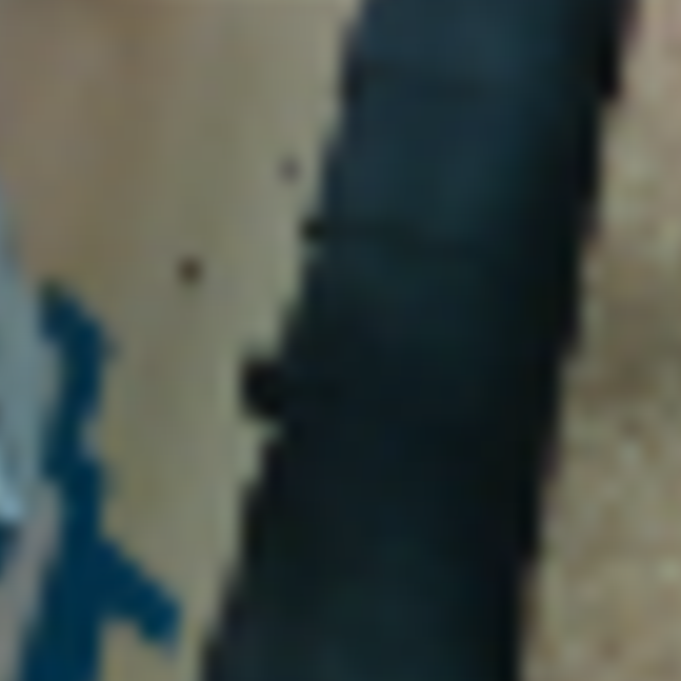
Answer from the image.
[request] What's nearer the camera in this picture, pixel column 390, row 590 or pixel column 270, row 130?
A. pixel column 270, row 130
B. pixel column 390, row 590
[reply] B
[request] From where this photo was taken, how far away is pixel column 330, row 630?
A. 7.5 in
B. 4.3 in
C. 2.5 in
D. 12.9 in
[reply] A
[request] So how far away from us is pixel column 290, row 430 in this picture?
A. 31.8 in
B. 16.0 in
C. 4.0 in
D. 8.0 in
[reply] D
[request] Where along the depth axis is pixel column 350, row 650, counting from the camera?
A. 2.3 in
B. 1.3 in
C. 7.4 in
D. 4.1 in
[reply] C
